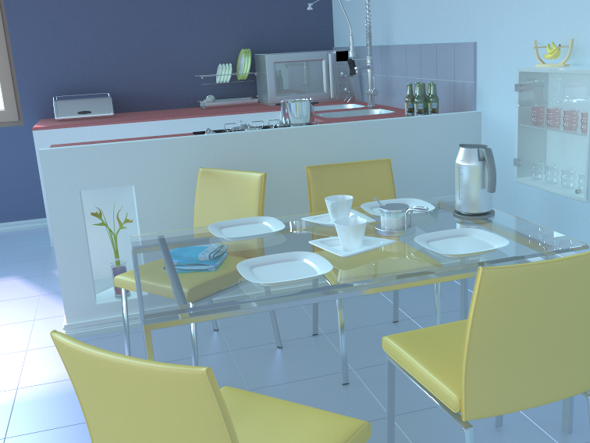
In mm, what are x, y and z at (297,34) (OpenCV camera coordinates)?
(22, -1384, 5162)

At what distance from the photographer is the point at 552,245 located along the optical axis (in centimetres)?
184

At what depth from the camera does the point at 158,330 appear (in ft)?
9.82

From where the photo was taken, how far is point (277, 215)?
10.2 feet

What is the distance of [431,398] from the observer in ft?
5.36

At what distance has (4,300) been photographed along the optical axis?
3.52 meters

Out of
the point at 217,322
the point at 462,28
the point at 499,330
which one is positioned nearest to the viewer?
the point at 499,330

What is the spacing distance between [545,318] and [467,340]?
0.18m

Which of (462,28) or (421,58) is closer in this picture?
(462,28)

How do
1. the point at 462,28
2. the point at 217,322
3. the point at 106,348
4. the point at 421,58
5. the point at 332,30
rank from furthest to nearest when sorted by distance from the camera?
the point at 332,30 > the point at 421,58 > the point at 462,28 > the point at 217,322 > the point at 106,348

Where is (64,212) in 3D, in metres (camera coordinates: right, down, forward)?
(-0.94, -0.03, 2.87)

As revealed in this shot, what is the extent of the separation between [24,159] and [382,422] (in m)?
3.62

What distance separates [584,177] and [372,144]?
1062 mm

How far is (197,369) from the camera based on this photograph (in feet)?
3.35

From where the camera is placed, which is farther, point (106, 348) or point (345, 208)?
point (106, 348)

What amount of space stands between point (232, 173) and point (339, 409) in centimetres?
99

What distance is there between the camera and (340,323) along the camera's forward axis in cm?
236

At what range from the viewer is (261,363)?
261 cm

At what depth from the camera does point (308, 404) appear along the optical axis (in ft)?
7.50

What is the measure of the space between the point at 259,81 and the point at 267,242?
3170mm

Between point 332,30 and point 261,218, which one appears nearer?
point 261,218

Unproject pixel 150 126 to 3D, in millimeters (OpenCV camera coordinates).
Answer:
(-915, -598, 4450)

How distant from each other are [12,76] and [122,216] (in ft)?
6.85
